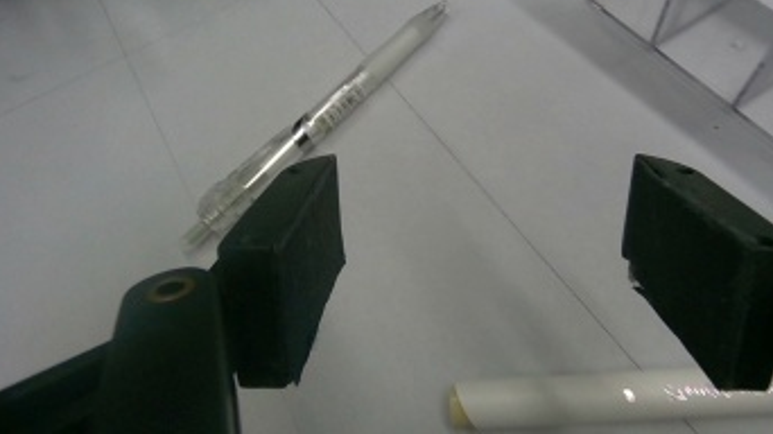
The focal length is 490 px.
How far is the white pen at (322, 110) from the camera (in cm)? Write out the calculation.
Real size ≈ 14.7 cm
Endpoints: (181, 244), (438, 2)
Size in the image = √((438 - 181)² + (244 - 2)²) = 353 px
Distance = focal length × real size / size in the image = 490 × 14.7 / 353 = 20.4 cm
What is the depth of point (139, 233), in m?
0.184
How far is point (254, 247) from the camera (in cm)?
6.7
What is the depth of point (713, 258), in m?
0.075
